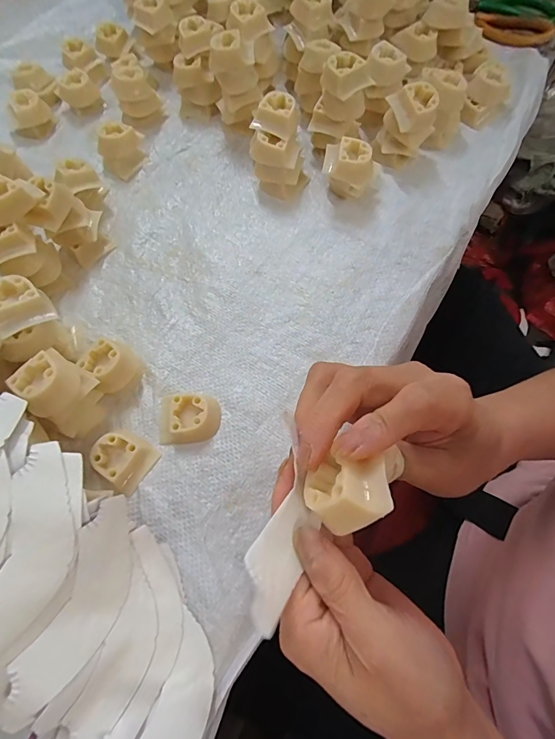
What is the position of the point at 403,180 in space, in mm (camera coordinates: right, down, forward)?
(127, -190, 387)

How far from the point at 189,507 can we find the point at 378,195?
1.095 ft

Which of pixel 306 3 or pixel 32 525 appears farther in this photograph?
pixel 306 3

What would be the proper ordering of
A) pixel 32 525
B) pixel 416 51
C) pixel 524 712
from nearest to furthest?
pixel 32 525
pixel 524 712
pixel 416 51

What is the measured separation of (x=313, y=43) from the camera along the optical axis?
1.267ft

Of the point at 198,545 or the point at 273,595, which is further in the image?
the point at 198,545

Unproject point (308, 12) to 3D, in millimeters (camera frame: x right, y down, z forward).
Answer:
(32, -363, 391)

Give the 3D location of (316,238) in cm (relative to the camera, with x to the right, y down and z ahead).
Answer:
(3.7, -12.5, 36.6)

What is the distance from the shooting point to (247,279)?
351mm

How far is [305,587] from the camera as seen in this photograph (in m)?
0.174

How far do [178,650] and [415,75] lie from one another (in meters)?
0.566

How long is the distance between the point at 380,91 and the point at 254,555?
17.06 inches

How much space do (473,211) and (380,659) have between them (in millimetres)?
377

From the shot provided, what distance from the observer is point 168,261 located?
363mm

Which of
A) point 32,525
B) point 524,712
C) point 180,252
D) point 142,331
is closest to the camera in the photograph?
point 32,525

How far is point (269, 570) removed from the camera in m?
0.160

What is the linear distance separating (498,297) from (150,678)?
1.218 meters

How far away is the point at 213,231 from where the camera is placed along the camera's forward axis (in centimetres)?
37.4

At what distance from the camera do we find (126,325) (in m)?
0.337

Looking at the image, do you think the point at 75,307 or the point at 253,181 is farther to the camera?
the point at 253,181

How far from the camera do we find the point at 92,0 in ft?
1.733

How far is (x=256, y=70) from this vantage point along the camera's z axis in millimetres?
406

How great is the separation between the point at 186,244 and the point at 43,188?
12.2 centimetres
